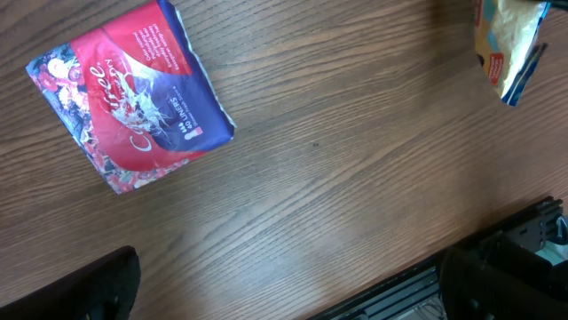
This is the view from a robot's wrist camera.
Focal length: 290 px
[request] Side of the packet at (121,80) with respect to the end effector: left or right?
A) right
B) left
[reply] B
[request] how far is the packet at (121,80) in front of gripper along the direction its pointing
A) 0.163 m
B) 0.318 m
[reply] A
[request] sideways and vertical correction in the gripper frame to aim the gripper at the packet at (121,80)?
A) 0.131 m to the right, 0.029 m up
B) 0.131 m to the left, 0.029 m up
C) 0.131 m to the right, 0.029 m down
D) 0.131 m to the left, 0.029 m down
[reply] B
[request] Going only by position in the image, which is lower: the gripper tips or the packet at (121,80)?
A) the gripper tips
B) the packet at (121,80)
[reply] A
